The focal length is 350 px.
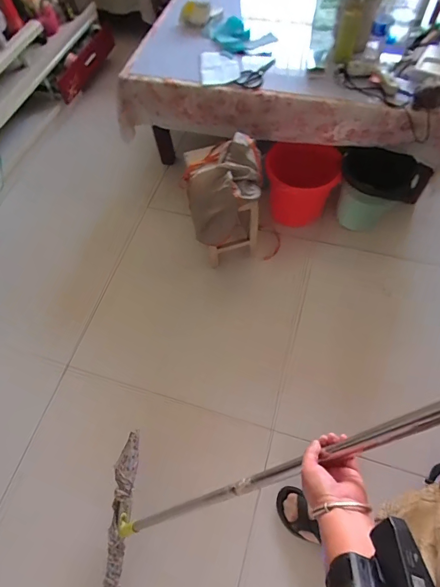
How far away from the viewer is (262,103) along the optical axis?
1.339m

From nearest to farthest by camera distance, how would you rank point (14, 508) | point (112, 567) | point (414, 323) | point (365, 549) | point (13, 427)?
point (365, 549), point (112, 567), point (14, 508), point (13, 427), point (414, 323)

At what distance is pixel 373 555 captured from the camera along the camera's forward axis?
32.9 cm

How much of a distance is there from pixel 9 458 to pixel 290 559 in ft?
3.102

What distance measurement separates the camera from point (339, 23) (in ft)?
4.666

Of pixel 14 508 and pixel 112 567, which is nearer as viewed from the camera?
pixel 112 567

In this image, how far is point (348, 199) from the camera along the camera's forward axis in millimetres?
1350

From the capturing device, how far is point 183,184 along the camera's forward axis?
4.663 feet

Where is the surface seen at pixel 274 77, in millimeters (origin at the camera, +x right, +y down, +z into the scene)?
(216, -851, 1393)

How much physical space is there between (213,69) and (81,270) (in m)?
1.138

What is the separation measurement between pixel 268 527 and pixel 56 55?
2.659 m

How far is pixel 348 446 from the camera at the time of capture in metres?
0.464

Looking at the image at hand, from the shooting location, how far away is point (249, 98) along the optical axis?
52.94 inches

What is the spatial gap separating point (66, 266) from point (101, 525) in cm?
121.0

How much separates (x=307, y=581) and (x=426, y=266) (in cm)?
116.8

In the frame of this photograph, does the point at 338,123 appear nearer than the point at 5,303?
Yes

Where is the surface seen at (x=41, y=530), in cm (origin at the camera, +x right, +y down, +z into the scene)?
(-56.2, 74.8, 111.4)

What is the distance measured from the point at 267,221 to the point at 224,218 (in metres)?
0.316

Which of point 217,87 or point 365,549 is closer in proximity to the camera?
point 365,549

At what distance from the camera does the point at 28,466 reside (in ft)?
3.840

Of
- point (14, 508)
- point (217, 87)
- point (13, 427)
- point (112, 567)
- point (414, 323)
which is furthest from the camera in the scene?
point (414, 323)

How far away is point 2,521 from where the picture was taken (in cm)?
109.6

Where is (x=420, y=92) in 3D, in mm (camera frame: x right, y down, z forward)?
(683, -683, 1202)
